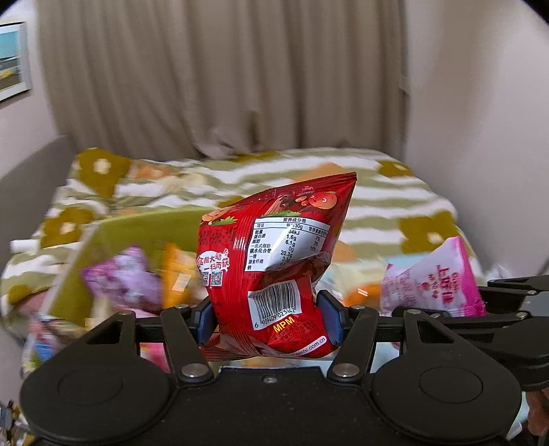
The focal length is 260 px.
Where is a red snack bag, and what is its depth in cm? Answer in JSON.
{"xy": [264, 248], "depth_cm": 11.9}
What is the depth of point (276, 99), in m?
1.209
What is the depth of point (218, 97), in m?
1.160
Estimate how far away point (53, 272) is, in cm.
62.5
